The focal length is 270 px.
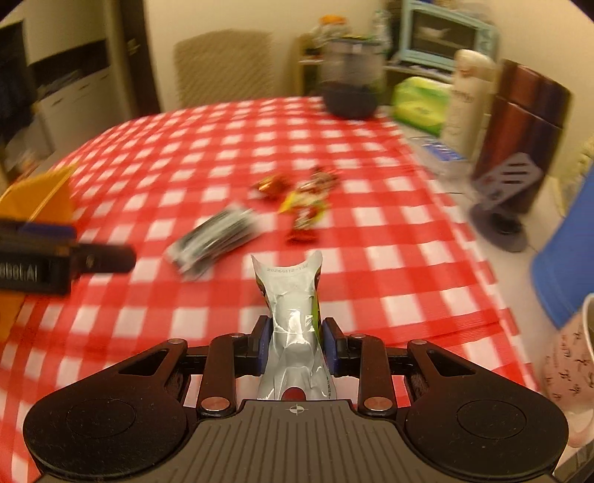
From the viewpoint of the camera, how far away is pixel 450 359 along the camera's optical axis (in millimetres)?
73

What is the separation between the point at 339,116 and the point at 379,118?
0.09 metres

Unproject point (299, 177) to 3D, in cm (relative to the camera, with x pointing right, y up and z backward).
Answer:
(0.4, 9.6, -32.8)

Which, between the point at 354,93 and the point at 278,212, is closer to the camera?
the point at 278,212

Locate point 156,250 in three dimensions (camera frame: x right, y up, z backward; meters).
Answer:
(-0.139, 0.006, -0.251)

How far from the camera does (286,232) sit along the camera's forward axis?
0.867ft

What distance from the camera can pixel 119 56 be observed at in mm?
1975

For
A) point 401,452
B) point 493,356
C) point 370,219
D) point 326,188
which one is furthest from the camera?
point 326,188

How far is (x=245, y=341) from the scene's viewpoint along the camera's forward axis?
3.91 inches

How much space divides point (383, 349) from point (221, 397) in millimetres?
53

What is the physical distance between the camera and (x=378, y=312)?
202mm

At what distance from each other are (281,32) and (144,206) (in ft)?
4.02

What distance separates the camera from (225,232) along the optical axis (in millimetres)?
233

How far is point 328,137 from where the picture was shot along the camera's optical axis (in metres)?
0.42

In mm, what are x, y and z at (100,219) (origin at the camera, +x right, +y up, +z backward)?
(-255, 49, -292)

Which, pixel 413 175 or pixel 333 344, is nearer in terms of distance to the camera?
pixel 333 344

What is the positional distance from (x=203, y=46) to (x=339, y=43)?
837mm

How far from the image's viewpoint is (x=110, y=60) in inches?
76.42

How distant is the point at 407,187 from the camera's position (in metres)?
0.31

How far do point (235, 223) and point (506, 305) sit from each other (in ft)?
0.86

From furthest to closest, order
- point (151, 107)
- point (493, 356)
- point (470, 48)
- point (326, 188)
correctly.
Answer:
point (151, 107) → point (470, 48) → point (326, 188) → point (493, 356)

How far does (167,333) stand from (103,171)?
0.38m

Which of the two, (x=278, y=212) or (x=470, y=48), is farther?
(x=470, y=48)
